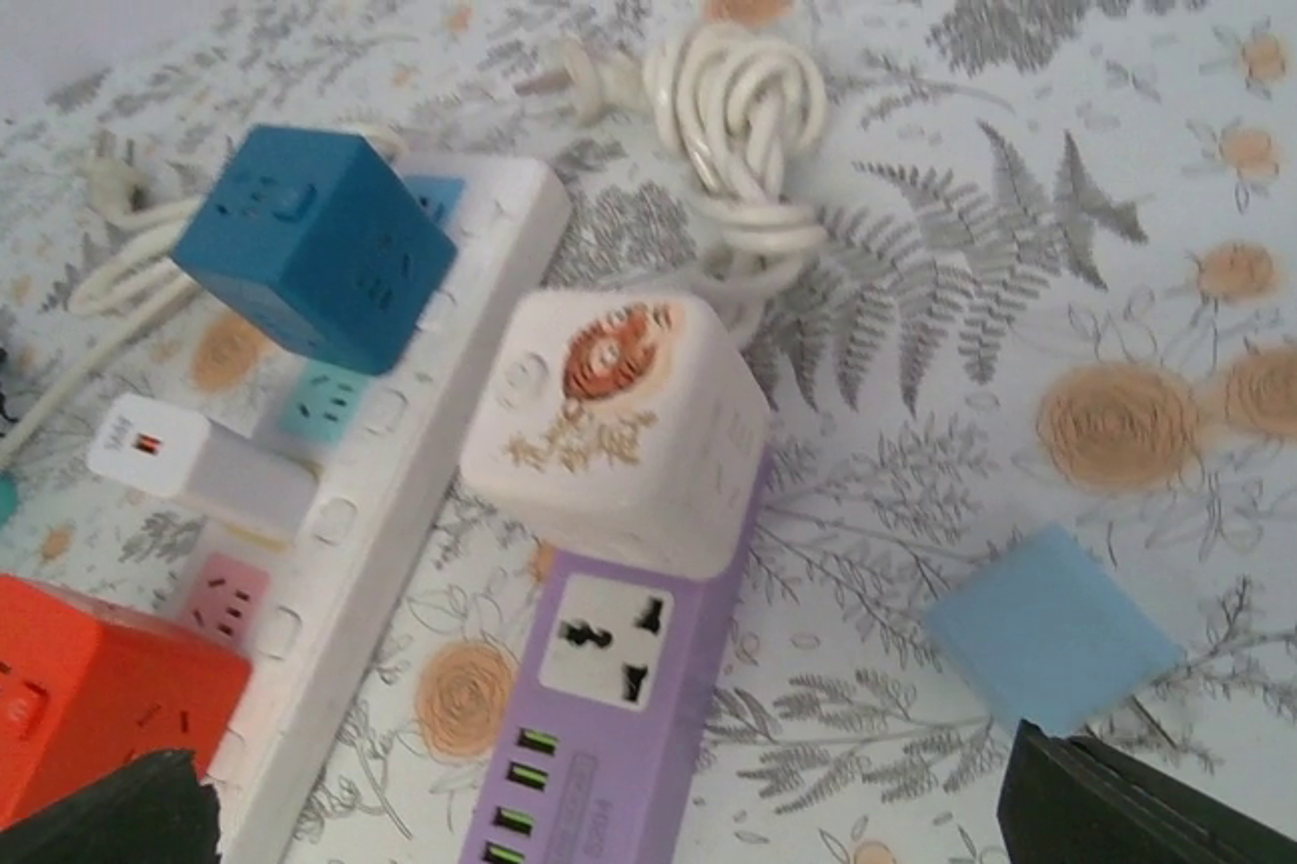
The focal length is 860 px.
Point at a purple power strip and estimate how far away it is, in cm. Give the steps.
Location: (590, 770)
Endpoints: (522, 669), (707, 715)
Span in the image = √((707 − 522)² + (715 − 669)²) = 191 px
Physical span ≈ 5.4 cm
Distance = focal length × physical span / span in the image = 860 × 5.4 / 191 = 24.3 cm
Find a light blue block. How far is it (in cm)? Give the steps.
Location: (1051, 640)
Endpoints: (998, 559), (1103, 710)
Span in the image = √((1103 − 998)² + (710 − 559)²) = 184 px
Physical span ≈ 4.2 cm
Distance = focal length × physical span / span in the image = 860 × 4.2 / 184 = 19.6 cm
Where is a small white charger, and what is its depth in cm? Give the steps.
Location: (177, 456)
Endpoints: (101, 424), (310, 506)
Span in the image = √((310 − 101)² + (506 − 424)²) = 225 px
Physical span ≈ 7.1 cm
Distance = focal length × physical span / span in the image = 860 × 7.1 / 225 = 27.1 cm
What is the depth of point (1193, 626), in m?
0.216
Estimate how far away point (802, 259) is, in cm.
27.3
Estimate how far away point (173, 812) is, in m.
0.088
